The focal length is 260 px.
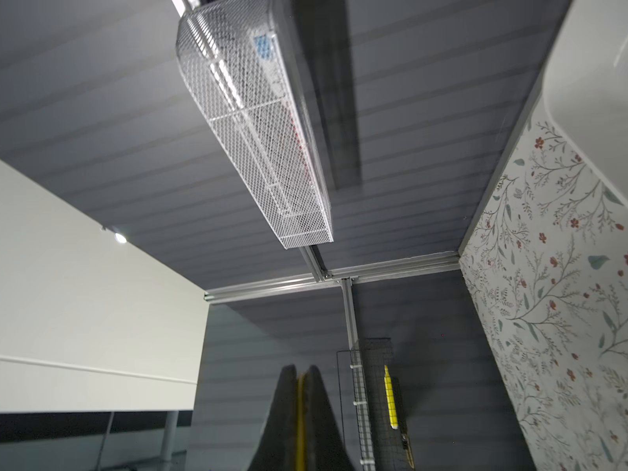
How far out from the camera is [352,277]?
3.138 ft

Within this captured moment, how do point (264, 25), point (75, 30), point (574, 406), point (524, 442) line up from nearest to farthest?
point (264, 25) → point (75, 30) → point (574, 406) → point (524, 442)

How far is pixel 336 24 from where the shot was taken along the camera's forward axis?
34.8 cm

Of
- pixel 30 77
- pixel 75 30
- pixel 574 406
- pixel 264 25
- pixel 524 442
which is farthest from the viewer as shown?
pixel 524 442

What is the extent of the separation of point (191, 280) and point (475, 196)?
93.3cm

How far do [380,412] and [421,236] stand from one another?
1.598 ft

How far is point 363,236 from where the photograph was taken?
0.797 meters

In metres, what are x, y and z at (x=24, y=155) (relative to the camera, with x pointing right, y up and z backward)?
(-0.543, 0.140, -0.464)

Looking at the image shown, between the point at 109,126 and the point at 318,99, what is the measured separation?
0.359 m

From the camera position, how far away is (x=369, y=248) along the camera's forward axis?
861mm

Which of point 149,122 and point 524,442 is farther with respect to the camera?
point 524,442

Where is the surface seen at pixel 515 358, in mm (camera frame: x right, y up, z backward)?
(449, -258, -617)

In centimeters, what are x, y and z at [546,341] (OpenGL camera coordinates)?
(42.0, -17.9, -50.2)

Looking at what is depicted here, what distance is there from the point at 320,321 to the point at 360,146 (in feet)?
1.987

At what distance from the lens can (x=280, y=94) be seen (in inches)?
11.88

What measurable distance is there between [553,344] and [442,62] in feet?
1.592

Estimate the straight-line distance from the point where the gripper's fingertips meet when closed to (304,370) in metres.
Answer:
0.847

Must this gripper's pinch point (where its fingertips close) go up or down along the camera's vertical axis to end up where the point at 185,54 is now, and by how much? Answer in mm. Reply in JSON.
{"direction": "up", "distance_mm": 219}

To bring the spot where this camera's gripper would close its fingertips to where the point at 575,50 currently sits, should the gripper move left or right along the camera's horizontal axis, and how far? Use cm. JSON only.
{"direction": "right", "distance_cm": 27.8}

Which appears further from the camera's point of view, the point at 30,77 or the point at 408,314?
the point at 408,314

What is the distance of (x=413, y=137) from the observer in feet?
1.688

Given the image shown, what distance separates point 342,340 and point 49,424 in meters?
2.224

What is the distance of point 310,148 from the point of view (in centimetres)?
37.2

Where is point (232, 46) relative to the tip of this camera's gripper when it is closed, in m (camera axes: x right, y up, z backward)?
(-0.075, 0.224, -0.158)

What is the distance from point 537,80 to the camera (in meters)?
0.427

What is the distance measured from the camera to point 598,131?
282 millimetres

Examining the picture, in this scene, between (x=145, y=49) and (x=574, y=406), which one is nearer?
(x=145, y=49)
